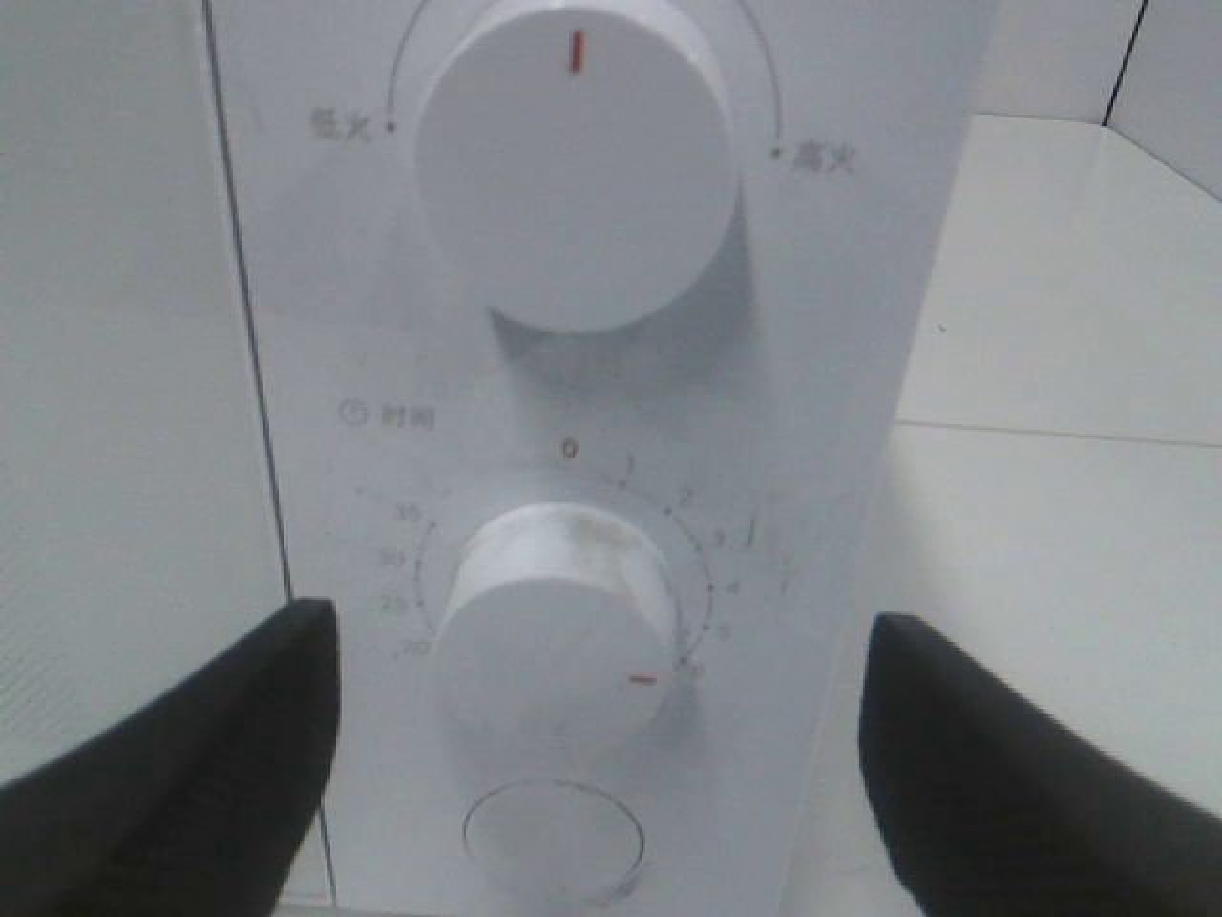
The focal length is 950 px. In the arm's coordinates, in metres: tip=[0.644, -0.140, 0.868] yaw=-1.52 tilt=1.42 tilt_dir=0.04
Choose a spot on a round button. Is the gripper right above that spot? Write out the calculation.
Round button: at (579, 170)
Spot straight below the gripper: below the image
Gap right in the image ≈ -0.012 m
Gap up in the image ≈ 0.023 m
Image right, in the arm's axes = (cos(yaw), sin(yaw)) = (cos(-1.52), sin(-1.52)) = (0.051, -0.999)
Image up, in the arm's axes = (-sin(yaw), cos(yaw)) = (0.999, 0.051)
Move = gap right × image right + gap up × image up = -0.012 × (0.051, -0.999) + 0.023 × (0.999, 0.051) = (0.022, 0.013) m
New position = tip + move = (0.644, -0.140) + (0.022, 0.013) = (0.666, -0.127) m
Length of the move = √(0.022² + 0.013²) = 0.026 m
Lined up (within 0.02 m)? 0.026 ≥ 0.02, so no
